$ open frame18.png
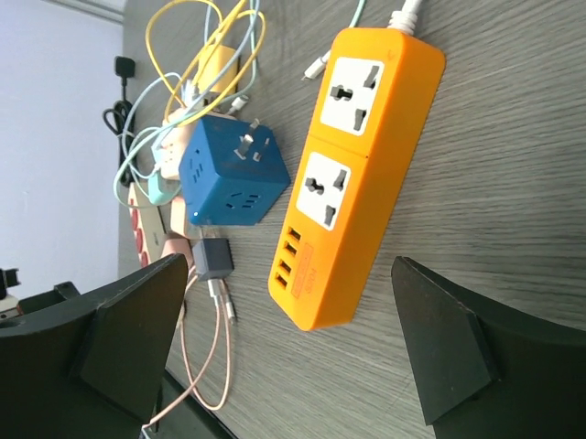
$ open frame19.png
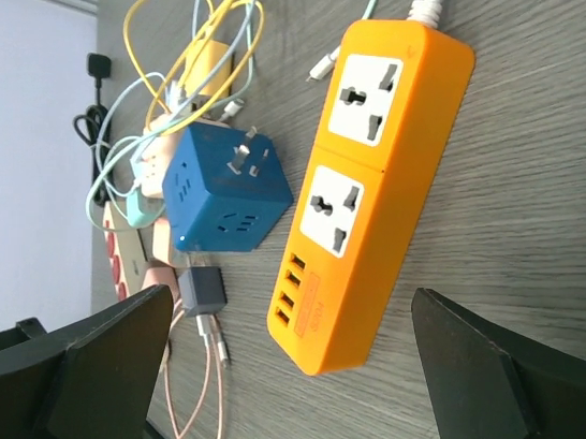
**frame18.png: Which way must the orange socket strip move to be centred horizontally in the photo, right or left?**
left

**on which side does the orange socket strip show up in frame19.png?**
right

